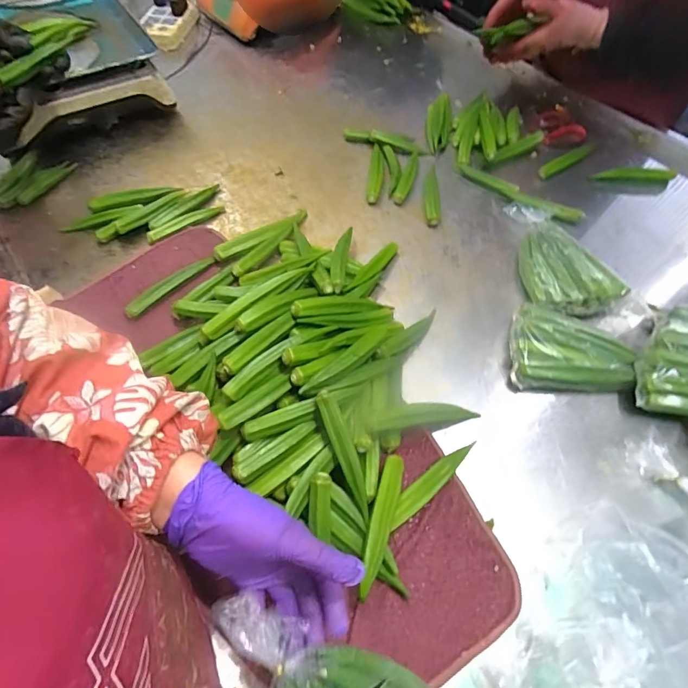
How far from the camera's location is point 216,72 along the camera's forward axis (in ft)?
2.99

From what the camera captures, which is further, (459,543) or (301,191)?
(301,191)

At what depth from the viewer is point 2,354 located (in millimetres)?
269

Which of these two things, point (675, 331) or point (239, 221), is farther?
point (239, 221)

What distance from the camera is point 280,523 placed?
285mm

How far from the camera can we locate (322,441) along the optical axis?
445 mm

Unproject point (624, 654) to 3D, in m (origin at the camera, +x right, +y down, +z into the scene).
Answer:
(0.212, 0.235, 0.312)

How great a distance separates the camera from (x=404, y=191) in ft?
2.30

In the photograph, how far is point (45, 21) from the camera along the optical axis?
771mm

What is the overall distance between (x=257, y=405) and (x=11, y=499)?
0.26 m

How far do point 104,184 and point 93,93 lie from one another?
0.15 metres

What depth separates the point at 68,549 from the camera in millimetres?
187

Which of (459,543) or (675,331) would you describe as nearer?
(459,543)

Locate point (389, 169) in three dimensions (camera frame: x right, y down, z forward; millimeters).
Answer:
(81, -312, 738)

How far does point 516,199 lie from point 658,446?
16.68 inches

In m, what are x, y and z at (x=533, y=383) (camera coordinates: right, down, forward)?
(0.231, 0.048, 0.502)

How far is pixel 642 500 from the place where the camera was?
482mm

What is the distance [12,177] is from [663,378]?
98.2 centimetres

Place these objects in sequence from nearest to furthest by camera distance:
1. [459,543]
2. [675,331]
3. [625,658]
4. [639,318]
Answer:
[625,658] → [459,543] → [675,331] → [639,318]

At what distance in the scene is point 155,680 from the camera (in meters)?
0.23

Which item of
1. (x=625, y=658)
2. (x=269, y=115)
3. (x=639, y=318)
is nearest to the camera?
(x=625, y=658)

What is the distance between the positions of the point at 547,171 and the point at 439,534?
0.64m

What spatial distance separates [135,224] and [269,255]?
213 mm
